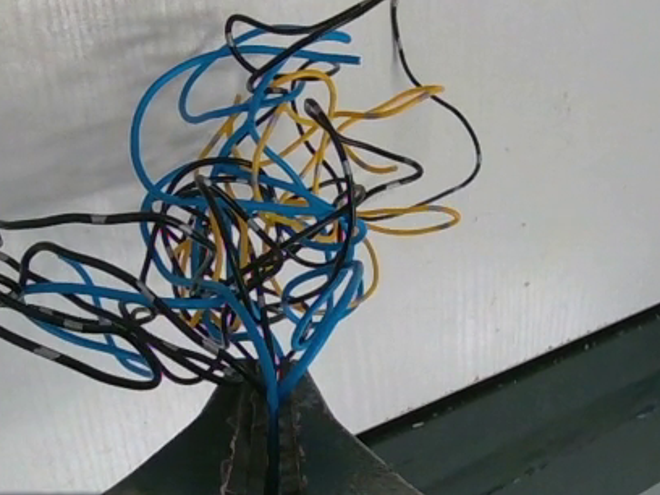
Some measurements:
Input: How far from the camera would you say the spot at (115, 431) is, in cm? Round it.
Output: 22
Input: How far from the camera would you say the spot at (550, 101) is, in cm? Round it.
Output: 28
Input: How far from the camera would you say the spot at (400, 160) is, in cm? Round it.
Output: 25
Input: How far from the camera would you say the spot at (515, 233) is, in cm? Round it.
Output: 29
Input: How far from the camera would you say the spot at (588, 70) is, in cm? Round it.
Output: 28
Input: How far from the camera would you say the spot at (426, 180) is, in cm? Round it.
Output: 26
